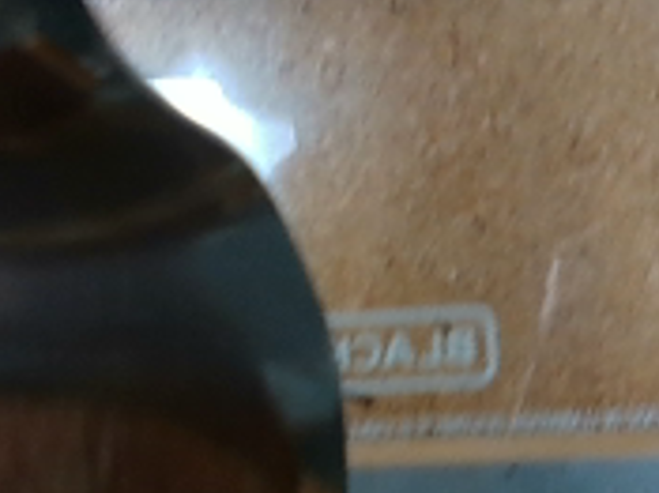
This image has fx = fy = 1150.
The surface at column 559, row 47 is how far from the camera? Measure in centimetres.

22.3

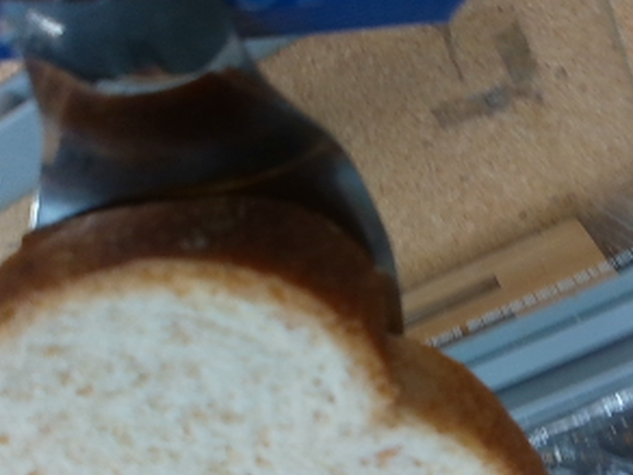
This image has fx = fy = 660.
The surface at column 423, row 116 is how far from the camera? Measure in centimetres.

27.4

